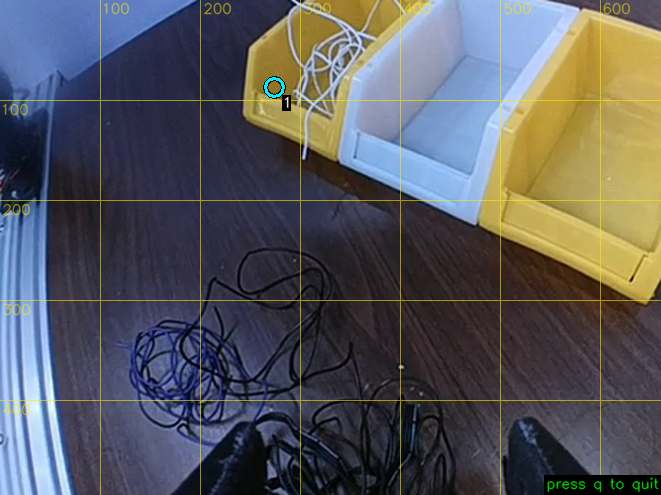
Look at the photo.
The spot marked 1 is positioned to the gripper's left.
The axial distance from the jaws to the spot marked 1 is 36.7 cm.
